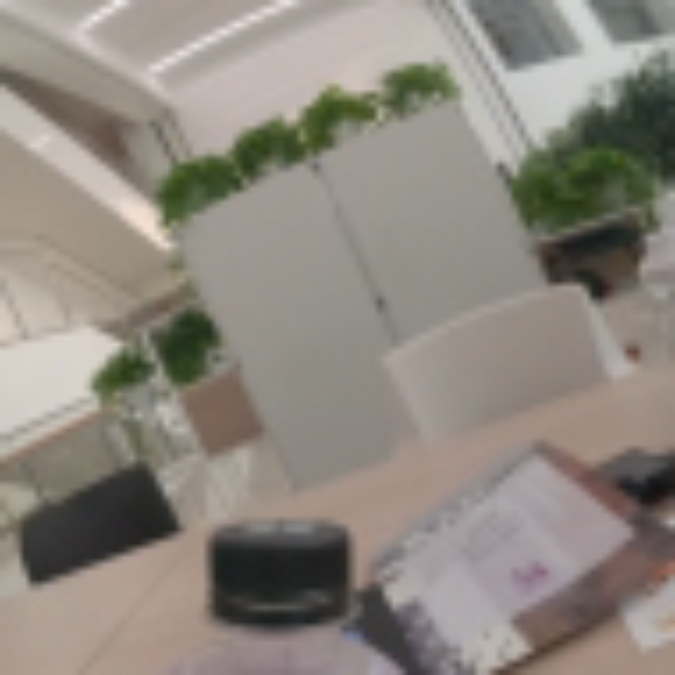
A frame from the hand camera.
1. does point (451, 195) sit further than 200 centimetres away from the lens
Yes
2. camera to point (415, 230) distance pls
298.4 centimetres from the camera.
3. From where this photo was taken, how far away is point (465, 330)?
Depth: 104.6 centimetres.
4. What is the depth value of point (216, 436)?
Around 328.9 centimetres.
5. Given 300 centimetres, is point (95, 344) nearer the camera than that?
No
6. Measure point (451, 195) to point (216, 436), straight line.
About 175.8 centimetres.
